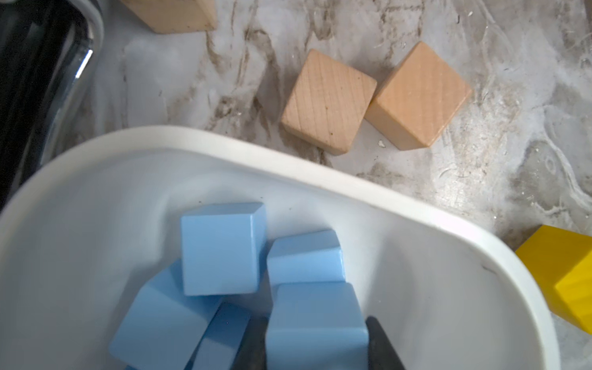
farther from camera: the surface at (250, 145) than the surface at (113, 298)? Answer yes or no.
no
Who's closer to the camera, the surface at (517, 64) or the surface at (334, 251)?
the surface at (334, 251)
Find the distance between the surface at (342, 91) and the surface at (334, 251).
roughly 5.9 centimeters
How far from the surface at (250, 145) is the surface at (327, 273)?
roughly 6.0 centimeters
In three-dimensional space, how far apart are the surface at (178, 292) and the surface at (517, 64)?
roughly 19.0 centimeters
